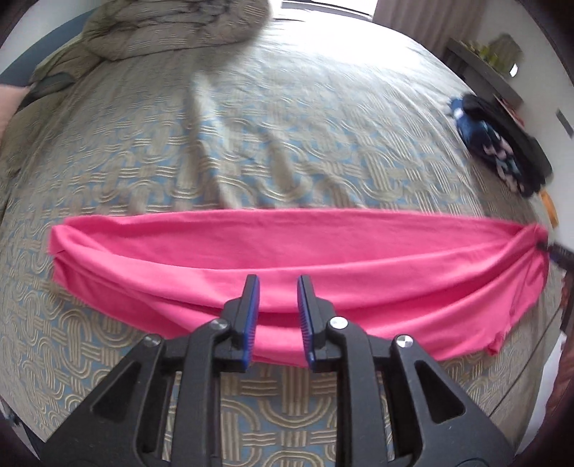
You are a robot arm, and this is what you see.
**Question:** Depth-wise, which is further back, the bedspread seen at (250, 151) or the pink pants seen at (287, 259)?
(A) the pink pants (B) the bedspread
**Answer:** B

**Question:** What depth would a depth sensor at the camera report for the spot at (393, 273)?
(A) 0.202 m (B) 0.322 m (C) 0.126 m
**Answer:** A

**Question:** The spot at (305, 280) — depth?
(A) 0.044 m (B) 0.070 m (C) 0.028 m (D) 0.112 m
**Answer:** D

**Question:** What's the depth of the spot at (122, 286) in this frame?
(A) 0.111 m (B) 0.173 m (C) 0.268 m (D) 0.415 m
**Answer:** B

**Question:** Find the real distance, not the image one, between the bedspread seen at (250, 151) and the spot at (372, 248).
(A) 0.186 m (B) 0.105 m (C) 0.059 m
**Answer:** A

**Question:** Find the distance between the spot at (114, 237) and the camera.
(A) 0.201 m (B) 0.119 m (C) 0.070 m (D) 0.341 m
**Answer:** A

